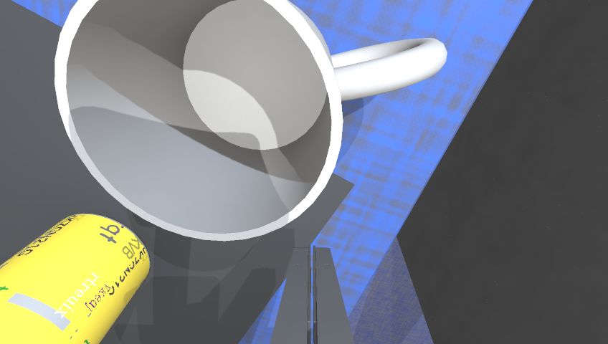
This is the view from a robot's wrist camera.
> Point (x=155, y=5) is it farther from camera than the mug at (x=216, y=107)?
no
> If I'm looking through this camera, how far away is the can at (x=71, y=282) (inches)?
6.0 inches
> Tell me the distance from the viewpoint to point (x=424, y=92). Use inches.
5.9 inches
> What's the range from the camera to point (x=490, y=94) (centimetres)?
69.1 centimetres
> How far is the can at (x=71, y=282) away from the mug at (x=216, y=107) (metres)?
0.115 metres
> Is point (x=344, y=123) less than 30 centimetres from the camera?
yes
